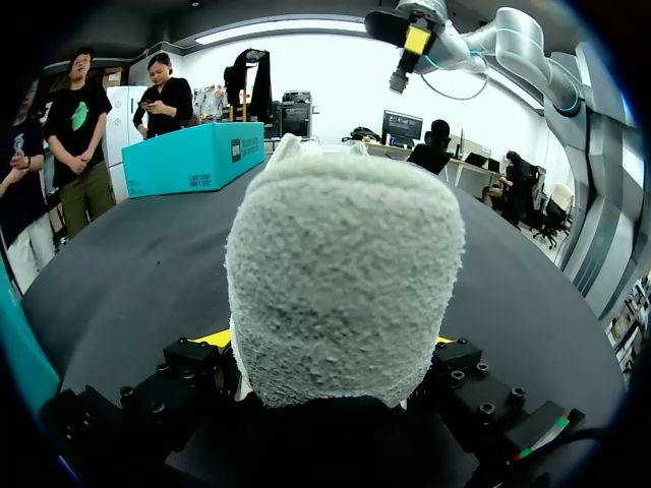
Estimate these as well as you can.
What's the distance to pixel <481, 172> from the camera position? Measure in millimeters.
I'd say 2443 mm.
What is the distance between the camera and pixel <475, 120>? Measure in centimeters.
Pixel <475, 120> sits about 239.0 cm away.
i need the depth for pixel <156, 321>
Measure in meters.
I'd estimate 0.122 m.
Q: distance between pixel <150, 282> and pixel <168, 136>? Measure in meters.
Somewhere around 0.343 m.
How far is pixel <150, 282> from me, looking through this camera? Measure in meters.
Pixel <150, 282> sits about 0.156 m away.
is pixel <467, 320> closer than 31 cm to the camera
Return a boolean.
True
